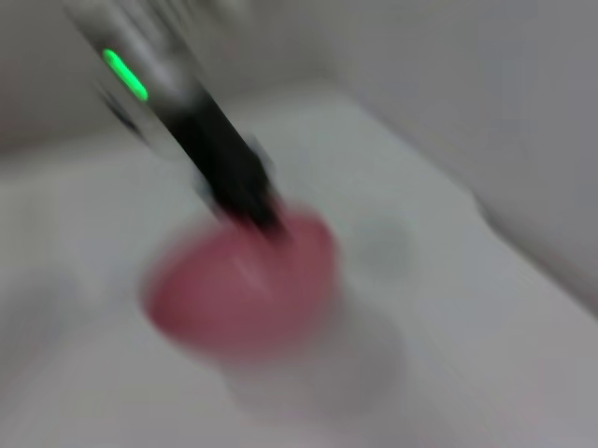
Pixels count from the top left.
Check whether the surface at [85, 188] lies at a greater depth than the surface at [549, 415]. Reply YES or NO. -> YES
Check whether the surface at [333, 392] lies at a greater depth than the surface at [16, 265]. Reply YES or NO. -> NO
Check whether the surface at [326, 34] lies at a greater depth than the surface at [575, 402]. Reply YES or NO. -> YES
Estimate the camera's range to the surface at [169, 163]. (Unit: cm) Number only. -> 76.1
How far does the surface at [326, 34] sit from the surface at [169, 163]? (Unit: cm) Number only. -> 31.3
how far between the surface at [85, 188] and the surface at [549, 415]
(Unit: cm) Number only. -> 59.1
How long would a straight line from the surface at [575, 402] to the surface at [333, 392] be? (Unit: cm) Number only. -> 18.2
